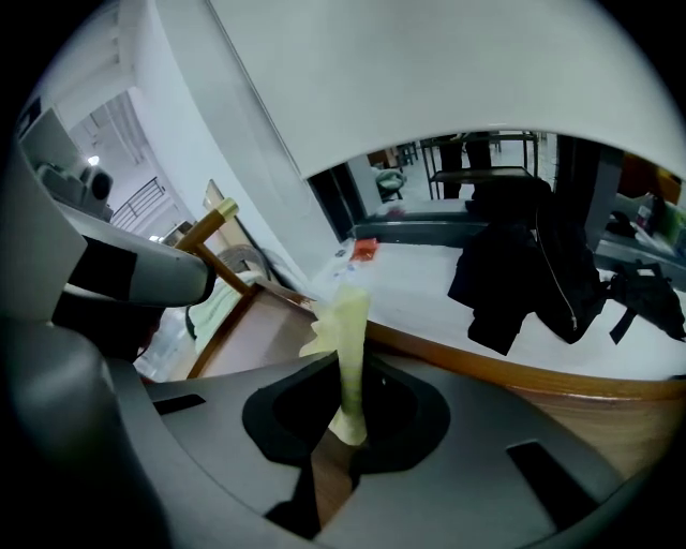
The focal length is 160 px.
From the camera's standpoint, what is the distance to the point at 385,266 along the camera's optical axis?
57.9 cm

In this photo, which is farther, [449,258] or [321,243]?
[321,243]

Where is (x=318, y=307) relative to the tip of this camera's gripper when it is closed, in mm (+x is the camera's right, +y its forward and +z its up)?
(-19, 29, 23)

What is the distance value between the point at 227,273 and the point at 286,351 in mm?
165

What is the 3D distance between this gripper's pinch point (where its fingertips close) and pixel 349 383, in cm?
2.4

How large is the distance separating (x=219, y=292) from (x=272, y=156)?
1.949 ft

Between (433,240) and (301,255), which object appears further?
(301,255)

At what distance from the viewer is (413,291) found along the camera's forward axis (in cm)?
46.1

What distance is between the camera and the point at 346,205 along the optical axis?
75.6cm

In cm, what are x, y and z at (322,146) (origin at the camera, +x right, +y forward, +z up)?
(-8.2, 40.9, 37.6)

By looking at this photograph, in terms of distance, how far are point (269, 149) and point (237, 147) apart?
111 mm

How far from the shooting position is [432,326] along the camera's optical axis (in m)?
0.366

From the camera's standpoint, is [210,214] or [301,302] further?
[210,214]

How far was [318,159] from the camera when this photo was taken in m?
0.452

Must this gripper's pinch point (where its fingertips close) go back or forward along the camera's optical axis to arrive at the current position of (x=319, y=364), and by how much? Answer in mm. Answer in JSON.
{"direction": "back", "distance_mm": 23}

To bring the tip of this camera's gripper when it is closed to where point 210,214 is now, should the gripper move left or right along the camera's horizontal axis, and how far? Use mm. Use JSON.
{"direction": "left", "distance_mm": 192}

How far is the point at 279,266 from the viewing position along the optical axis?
0.811 meters

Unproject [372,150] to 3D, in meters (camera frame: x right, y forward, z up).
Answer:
(0.057, 0.347, 0.304)

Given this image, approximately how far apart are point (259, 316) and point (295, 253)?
0.452 meters

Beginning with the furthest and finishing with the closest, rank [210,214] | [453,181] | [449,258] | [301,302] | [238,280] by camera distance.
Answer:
[453,181] → [449,258] → [238,280] → [210,214] → [301,302]

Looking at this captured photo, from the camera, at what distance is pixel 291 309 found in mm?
176

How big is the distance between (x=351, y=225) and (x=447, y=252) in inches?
18.67

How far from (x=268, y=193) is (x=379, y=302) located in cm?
51.8

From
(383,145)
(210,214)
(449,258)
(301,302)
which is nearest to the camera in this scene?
(301,302)

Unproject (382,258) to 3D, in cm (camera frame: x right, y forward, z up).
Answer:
(12.5, 61.4, 5.3)

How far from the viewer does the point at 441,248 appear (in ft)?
1.723

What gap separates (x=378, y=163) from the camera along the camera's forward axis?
9.198 ft
